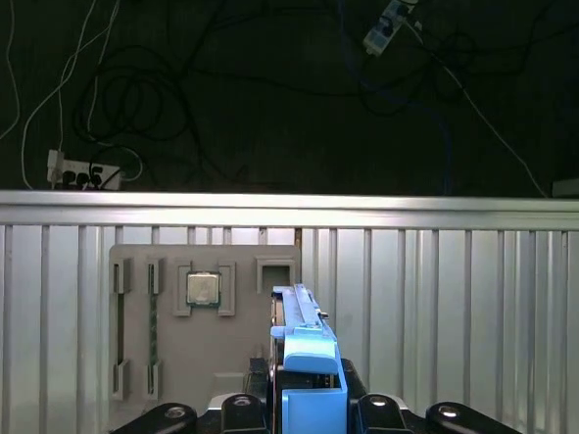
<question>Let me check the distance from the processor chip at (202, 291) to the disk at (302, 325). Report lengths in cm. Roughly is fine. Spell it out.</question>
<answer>twenty-seven centimetres</answer>
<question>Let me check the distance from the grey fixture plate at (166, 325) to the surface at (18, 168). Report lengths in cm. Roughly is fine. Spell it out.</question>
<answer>one hundred twelve centimetres</answer>
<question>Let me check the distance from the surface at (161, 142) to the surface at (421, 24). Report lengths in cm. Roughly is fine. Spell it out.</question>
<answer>ninety-four centimetres</answer>
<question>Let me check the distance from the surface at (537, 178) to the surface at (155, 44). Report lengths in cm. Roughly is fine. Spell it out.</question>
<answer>one hundred thirty-five centimetres</answer>
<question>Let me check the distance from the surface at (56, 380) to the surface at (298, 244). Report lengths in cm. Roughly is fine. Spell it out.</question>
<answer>thirty centimetres</answer>
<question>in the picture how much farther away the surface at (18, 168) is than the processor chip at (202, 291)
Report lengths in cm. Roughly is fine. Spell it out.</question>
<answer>eighty centimetres</answer>
